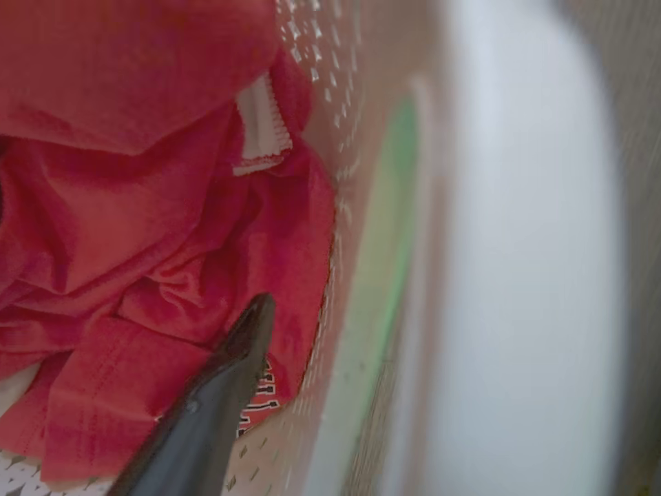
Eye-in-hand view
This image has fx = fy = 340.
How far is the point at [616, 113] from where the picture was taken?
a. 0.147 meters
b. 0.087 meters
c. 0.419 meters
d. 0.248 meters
a. 0.147 meters
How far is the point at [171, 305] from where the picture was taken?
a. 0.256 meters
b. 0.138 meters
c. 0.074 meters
b. 0.138 meters
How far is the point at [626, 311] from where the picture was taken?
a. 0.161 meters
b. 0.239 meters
a. 0.161 meters
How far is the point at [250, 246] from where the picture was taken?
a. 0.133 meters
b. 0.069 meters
a. 0.133 meters
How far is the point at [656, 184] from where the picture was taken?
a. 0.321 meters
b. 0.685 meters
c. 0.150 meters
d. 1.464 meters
c. 0.150 meters
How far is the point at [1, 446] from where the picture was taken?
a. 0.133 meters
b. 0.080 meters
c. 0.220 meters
a. 0.133 meters
